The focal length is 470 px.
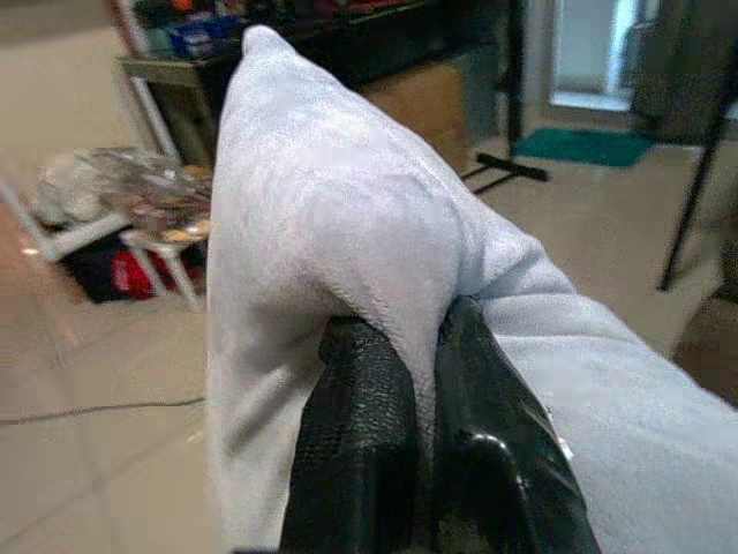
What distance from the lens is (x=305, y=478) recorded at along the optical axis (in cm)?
6.1

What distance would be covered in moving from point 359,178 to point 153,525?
106.6 centimetres

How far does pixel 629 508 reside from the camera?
7.2cm

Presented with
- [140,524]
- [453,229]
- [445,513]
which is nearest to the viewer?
[445,513]

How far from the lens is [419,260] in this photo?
0.240 feet

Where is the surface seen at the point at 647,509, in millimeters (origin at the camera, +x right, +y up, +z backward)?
(41, -36, -72)

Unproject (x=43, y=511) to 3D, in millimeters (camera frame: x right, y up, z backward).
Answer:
(-687, -493, -971)

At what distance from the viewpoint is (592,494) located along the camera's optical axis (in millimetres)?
72

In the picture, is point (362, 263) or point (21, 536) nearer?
point (362, 263)

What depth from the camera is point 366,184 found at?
0.265ft

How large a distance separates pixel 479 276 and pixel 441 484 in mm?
46

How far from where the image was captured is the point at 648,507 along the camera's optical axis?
0.236 feet

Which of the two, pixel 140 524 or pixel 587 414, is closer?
pixel 587 414

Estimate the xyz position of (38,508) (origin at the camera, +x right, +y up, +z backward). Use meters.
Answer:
(-0.703, -0.490, -0.979)

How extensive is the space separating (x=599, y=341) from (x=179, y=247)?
4.410 feet

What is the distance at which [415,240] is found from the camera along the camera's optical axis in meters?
0.074

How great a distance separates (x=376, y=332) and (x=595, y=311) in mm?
77

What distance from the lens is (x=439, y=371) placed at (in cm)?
6.7

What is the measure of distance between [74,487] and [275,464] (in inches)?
45.56

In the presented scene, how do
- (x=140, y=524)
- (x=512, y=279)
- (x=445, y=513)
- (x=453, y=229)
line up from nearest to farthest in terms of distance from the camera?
(x=445, y=513) < (x=453, y=229) < (x=512, y=279) < (x=140, y=524)

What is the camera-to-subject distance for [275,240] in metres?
0.089

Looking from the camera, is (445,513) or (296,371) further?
(296,371)

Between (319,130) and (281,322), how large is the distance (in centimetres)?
5.2
